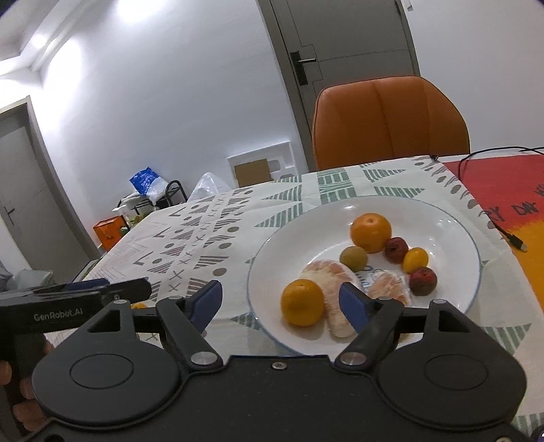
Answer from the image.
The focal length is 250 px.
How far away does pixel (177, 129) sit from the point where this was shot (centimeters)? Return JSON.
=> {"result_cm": 171}
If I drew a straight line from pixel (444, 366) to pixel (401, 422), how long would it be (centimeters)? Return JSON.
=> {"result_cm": 2}
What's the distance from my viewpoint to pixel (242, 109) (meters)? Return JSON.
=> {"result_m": 1.59}
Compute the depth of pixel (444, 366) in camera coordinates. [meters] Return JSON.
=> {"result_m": 0.05}
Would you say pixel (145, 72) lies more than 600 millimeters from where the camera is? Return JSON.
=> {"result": true}
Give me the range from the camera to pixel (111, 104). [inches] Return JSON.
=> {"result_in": 64}
